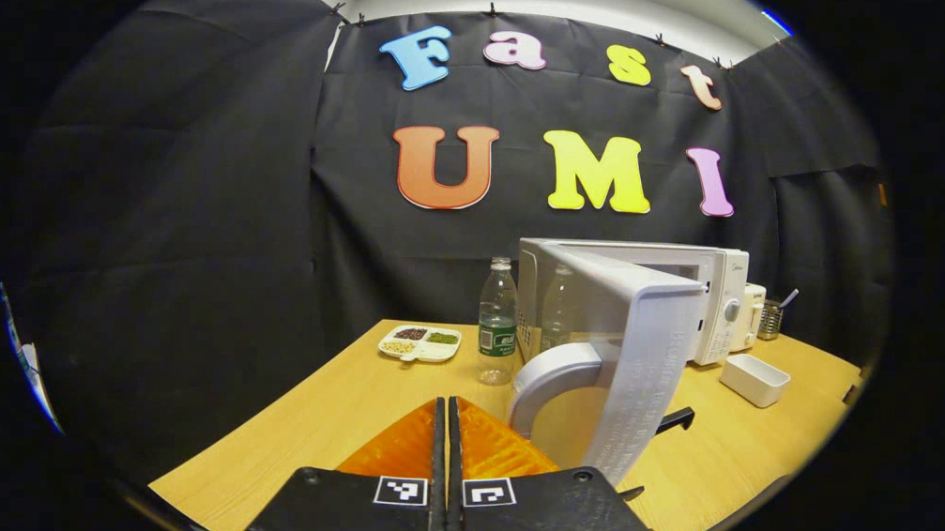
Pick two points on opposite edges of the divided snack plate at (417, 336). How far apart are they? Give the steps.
True size ≈ 15.7 cm
Edge pixels: (378, 342), (458, 345)
Apparent size = √((458 − 378)² + (345 − 342)²) = 80 px
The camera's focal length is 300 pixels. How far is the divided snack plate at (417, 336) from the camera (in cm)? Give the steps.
Depth = focal length × true size ÷ apparent size = 300 × 15.7 ÷ 80 = 58.9 cm
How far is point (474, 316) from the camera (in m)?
0.828
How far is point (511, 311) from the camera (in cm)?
43.8
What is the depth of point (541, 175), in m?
0.812
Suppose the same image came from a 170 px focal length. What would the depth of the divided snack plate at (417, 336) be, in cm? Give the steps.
Depth = focal length × true size ÷ apparent size = 170 × 15.7 ÷ 80 = 33.4 cm
